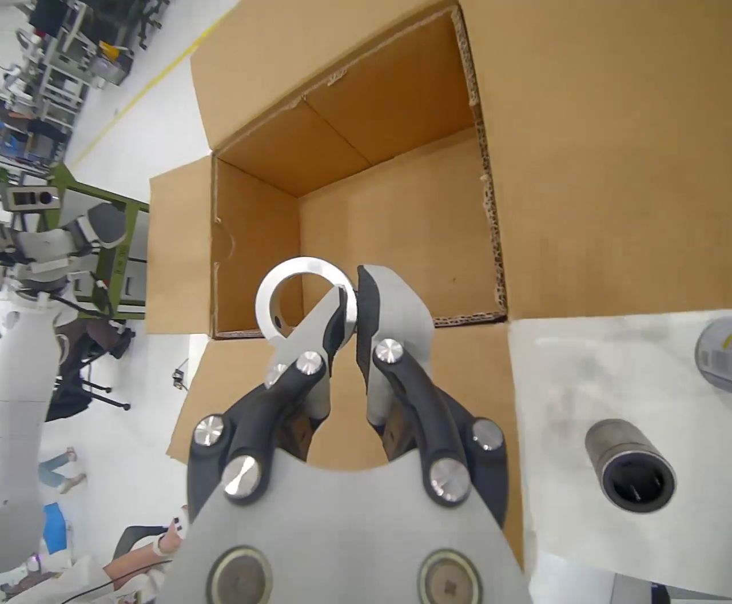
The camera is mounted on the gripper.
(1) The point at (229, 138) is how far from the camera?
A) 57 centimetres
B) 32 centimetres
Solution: B) 32 centimetres
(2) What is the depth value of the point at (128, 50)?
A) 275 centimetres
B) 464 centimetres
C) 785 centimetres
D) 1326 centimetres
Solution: A) 275 centimetres
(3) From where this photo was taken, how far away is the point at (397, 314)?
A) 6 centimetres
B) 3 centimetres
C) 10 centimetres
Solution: C) 10 centimetres
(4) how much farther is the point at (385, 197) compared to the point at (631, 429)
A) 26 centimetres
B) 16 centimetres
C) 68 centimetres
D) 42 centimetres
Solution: B) 16 centimetres
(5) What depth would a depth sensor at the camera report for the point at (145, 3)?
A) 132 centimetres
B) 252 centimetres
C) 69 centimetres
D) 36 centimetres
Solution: B) 252 centimetres
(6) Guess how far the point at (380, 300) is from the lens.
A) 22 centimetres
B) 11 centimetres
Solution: B) 11 centimetres
